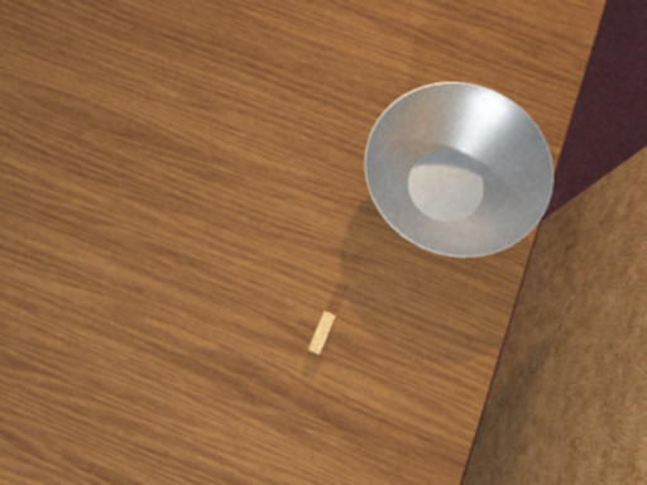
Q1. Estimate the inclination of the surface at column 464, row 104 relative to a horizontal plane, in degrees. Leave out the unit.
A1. 49

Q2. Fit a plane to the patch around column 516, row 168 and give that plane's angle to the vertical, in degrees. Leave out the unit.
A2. 45

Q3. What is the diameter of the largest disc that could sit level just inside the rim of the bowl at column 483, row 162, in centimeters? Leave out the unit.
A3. 23.8

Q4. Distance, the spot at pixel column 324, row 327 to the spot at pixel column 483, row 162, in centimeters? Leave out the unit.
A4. 32.3

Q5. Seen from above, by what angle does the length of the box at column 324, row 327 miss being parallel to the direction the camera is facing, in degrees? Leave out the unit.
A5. 22

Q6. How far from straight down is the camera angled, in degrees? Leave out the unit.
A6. 15

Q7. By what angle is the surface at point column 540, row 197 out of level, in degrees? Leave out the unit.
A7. 56

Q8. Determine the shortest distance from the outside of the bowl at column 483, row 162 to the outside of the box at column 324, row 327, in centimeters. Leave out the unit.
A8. 13.4

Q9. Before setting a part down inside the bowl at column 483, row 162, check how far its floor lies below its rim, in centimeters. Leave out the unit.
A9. 7.0

